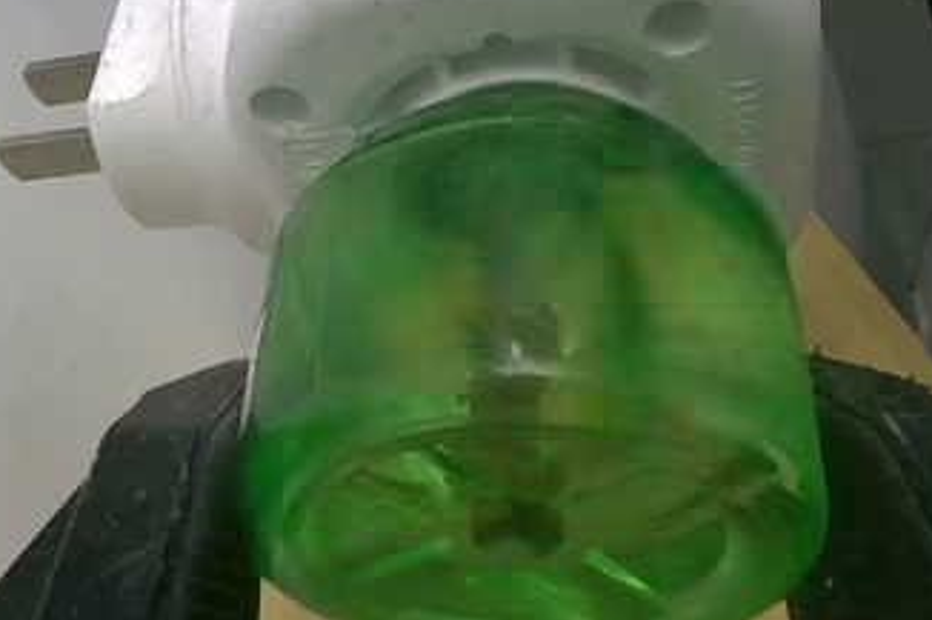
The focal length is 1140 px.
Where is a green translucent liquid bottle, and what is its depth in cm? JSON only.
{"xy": [530, 444], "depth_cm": 7.0}
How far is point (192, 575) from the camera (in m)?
0.07
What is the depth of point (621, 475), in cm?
7.3
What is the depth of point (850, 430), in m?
0.08
